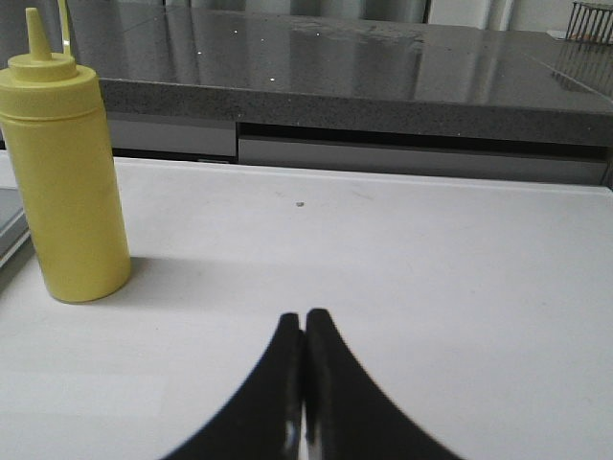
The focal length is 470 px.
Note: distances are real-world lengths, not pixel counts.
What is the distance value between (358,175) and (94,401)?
38.6cm

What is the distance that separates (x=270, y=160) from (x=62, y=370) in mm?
356

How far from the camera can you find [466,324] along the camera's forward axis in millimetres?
360

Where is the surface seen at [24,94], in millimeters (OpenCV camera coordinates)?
(-162, -72, 276)

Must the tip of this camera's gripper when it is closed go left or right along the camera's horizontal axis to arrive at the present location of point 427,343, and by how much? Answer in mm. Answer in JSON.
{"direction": "right", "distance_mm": 86}

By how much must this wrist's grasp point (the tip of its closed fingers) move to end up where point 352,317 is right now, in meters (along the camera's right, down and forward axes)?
(0.035, 0.043, 0.242)

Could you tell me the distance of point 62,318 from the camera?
13.35 inches

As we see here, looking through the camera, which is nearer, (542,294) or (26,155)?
(26,155)

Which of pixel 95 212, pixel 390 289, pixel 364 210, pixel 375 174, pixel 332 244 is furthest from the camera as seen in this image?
pixel 375 174

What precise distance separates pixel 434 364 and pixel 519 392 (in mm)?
54

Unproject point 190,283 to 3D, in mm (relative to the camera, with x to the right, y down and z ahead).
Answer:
(-92, 52, 383)

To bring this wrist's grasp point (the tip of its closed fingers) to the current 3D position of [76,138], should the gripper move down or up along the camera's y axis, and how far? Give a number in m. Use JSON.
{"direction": "up", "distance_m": 0.082}

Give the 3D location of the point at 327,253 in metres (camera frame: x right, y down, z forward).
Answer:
(0.022, 0.032, 0.431)

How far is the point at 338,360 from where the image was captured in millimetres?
88

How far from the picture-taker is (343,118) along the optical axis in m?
0.55

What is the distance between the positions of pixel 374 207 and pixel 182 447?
0.46 metres

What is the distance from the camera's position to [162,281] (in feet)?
1.26

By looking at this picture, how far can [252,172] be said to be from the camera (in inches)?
22.41

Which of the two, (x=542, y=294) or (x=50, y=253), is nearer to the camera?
(x=50, y=253)

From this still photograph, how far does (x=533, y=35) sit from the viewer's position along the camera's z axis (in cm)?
100.1

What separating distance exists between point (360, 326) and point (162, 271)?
16.9 centimetres

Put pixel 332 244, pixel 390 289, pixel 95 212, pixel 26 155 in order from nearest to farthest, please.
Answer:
1. pixel 26 155
2. pixel 95 212
3. pixel 390 289
4. pixel 332 244

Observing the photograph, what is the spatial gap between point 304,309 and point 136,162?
0.33 metres

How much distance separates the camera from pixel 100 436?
0.26 meters

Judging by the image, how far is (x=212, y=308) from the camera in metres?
0.36

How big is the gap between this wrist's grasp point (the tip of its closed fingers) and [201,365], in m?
0.22
